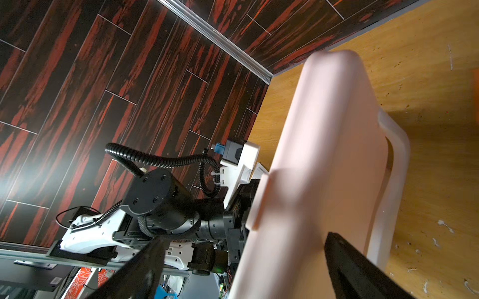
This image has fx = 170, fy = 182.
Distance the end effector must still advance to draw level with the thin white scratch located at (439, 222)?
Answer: Roughly 0.10 metres ahead of the tips.
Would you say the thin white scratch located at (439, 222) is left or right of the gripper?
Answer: For the thin white scratch located at (439, 222), it's right.
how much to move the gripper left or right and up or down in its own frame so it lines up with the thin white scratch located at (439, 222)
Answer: The alignment correction needed for the thin white scratch located at (439, 222) in the gripper's own frame is 0.26 metres right and 0.09 metres down.
